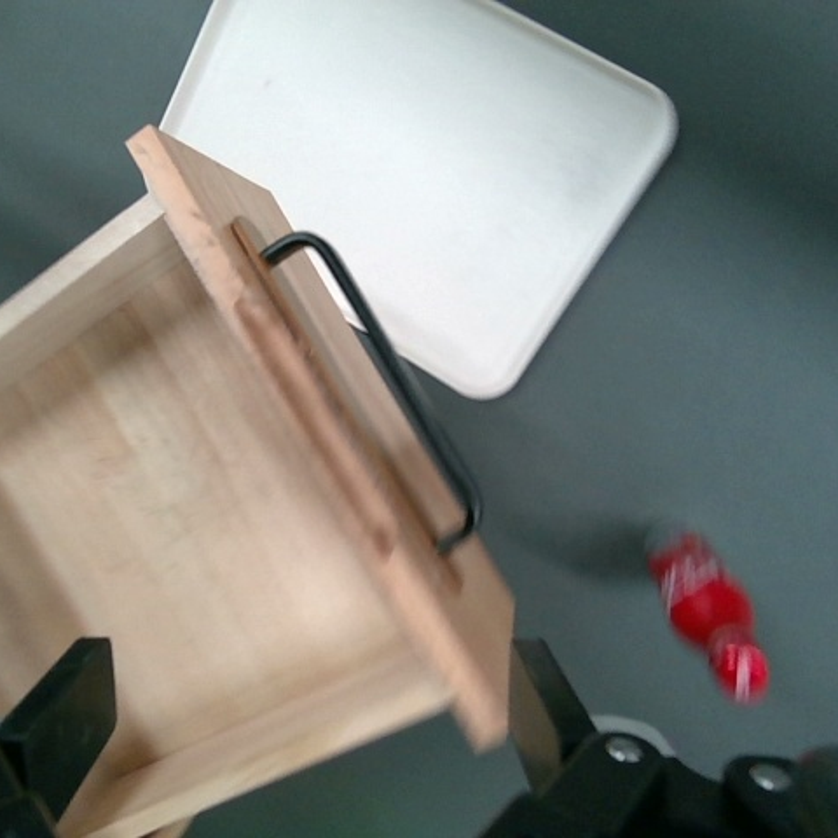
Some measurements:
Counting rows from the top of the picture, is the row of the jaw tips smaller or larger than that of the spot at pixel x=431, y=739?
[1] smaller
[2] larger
[1] smaller
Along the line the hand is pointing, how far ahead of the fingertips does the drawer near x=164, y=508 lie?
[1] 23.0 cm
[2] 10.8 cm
[1] 23.0 cm
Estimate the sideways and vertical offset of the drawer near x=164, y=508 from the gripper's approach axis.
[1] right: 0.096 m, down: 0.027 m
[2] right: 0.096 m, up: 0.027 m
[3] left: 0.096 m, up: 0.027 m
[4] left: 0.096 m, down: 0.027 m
[4] left: 0.096 m, down: 0.027 m
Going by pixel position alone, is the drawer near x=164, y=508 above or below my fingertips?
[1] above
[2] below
[1] above
